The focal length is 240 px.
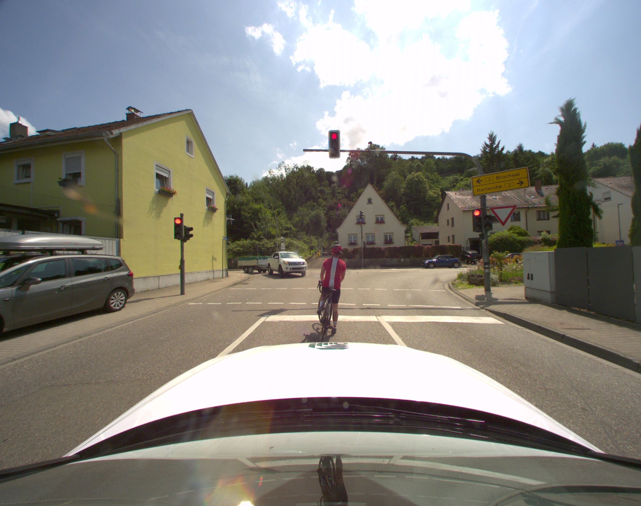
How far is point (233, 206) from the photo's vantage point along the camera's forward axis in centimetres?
4166

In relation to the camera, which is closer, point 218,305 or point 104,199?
point 218,305

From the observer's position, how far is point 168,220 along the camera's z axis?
38.6 feet

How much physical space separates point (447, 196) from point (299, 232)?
1102 inches

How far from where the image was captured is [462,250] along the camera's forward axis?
28013mm

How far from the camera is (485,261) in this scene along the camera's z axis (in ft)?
46.2

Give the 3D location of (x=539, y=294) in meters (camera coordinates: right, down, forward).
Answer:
(6.03, 1.19, 6.72)

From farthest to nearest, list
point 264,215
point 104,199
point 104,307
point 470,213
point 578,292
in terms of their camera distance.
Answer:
point 264,215 → point 470,213 → point 104,199 → point 104,307 → point 578,292

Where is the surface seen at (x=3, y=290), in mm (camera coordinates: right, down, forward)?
(-6038, 727, 4500)

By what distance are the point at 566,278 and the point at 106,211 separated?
1523 cm

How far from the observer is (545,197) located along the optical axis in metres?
7.76

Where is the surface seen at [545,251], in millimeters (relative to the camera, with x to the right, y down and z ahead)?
(5931, -6, 6444)

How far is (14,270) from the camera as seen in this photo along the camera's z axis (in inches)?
186

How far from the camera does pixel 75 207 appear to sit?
32.4 feet

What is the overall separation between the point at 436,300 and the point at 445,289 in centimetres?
274

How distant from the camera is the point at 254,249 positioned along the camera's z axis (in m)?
33.9

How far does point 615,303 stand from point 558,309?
0.96 metres

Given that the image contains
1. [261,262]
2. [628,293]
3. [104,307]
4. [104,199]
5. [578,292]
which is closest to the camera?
[628,293]

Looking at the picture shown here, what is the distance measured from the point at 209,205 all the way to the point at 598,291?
17.6 m

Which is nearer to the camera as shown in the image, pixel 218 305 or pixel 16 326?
pixel 16 326

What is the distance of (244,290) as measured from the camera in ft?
35.0

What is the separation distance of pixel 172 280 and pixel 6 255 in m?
6.50

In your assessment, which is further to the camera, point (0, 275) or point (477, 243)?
point (477, 243)
